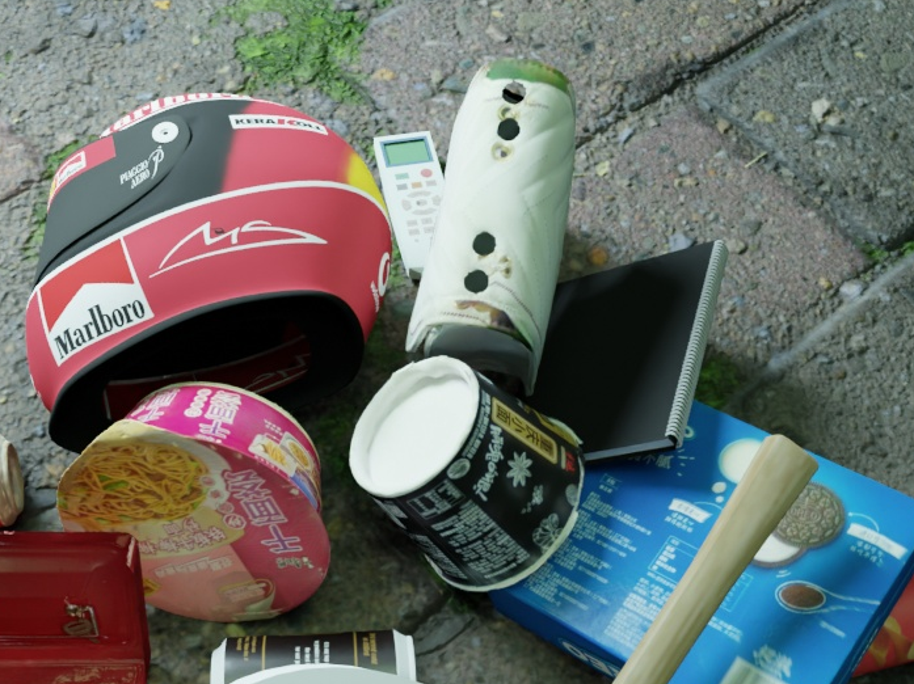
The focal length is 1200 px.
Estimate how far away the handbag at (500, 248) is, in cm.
83.8
